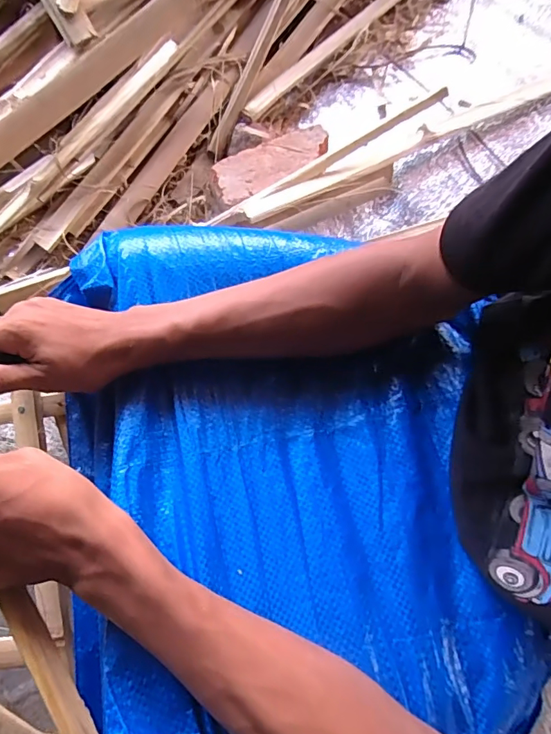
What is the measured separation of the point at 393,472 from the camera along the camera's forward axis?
0.397m

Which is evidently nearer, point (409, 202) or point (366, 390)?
point (366, 390)

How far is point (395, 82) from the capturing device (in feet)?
2.258

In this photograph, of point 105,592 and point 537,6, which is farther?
point 537,6

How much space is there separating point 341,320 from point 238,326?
0.272ft

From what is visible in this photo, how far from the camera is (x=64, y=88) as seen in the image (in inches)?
18.47

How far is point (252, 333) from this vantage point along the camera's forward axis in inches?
14.79

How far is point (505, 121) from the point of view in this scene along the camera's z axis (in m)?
0.674

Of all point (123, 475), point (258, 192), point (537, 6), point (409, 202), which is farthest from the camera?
point (537, 6)

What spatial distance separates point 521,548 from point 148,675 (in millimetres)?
274

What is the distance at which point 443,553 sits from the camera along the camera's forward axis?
1.253 feet

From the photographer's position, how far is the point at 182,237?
0.439 m

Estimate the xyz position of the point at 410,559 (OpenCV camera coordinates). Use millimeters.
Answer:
(95, 151, 369)

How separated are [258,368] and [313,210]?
247 millimetres

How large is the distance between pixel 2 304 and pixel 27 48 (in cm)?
31.7

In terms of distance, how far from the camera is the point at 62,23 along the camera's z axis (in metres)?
0.510

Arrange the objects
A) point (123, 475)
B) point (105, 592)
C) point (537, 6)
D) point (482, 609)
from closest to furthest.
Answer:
point (105, 592) < point (123, 475) < point (482, 609) < point (537, 6)

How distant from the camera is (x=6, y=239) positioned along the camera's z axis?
56.8 centimetres

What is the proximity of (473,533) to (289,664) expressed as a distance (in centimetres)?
17.4

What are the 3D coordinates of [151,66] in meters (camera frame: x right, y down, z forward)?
(-0.164, -0.369, 0.567)

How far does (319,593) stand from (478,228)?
10.87 inches

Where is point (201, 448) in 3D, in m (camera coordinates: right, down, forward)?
(-0.067, 0.070, 0.367)

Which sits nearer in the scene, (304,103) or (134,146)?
(134,146)
